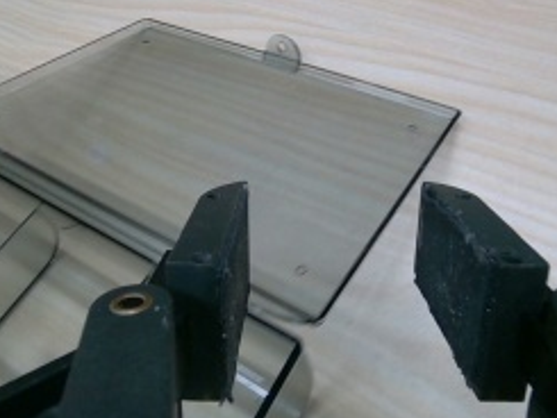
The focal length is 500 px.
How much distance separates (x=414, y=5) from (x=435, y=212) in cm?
19.7

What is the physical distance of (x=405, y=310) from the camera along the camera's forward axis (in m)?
0.171

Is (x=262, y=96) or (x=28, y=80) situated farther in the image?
(x=28, y=80)

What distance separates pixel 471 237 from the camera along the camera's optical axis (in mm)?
78

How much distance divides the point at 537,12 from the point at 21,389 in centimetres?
26.1

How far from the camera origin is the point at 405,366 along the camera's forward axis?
0.161 meters

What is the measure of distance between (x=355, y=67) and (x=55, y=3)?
8.01 inches

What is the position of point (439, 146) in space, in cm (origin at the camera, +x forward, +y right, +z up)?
(20.3, 6.7, 2.6)

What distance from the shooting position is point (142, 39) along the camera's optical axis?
27.6 centimetres

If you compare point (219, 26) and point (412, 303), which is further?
point (219, 26)

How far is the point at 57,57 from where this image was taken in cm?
28.0

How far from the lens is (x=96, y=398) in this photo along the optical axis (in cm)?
5.4

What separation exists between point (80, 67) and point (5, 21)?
0.084 m

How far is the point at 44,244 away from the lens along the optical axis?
0.211 meters

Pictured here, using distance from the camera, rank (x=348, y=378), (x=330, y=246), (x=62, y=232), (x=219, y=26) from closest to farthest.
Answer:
(x=348, y=378), (x=330, y=246), (x=62, y=232), (x=219, y=26)

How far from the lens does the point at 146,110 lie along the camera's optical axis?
9.66 inches

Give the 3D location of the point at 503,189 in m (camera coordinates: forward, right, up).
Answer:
(0.188, 0.087, 0.007)

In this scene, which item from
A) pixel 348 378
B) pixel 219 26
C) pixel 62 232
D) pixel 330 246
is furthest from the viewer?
pixel 219 26

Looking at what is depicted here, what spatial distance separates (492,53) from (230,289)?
201 millimetres

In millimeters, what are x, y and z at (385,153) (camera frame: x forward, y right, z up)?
(206, 45, 23)

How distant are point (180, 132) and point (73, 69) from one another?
0.289ft

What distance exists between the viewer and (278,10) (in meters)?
0.269

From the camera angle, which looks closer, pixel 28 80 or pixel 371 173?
pixel 371 173
